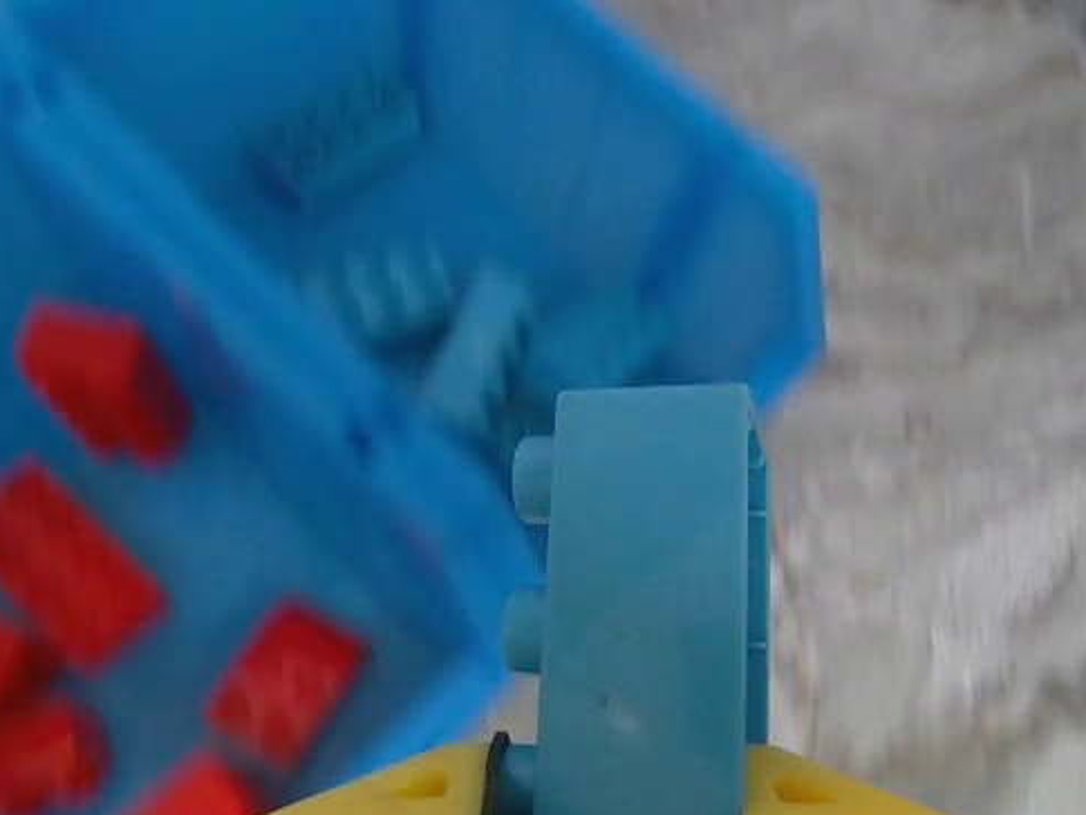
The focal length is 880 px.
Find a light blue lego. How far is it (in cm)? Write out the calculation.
Location: (359, 124)
Edge pixels: (273, 184), (413, 91)
Size in the image = √((413 - 273)² + (184 - 91)²) = 168 px
Actual size ≈ 6.9 cm
Distance from the camera = focal length × actual size / size in the image = 880 × 6.9 / 168 = 36.1 cm
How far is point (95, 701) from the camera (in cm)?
27.9
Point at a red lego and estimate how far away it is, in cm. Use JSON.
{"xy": [27, 531], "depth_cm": 27.5}
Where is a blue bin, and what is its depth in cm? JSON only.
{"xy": [66, 119], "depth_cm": 23.1}
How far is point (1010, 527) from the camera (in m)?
0.373
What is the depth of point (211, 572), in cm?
30.0
